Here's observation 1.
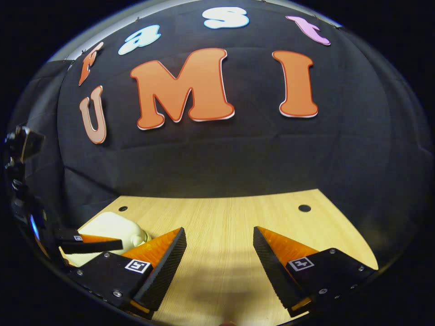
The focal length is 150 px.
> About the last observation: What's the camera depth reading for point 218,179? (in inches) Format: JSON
{"result_in": 23.7}
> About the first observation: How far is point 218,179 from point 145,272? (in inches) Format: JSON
{"result_in": 21.6}
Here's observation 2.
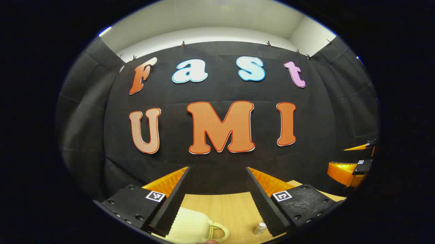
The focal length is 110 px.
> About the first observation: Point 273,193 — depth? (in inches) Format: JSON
{"result_in": 24.4}
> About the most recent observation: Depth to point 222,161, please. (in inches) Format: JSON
{"result_in": 16.7}
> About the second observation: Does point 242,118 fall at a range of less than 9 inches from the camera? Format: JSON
{"result": false}
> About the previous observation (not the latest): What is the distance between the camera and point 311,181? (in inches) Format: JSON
{"result_in": 22.9}
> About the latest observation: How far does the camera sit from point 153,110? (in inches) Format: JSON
{"result_in": 17.2}
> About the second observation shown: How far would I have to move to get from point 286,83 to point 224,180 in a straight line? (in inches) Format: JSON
{"result_in": 24.4}
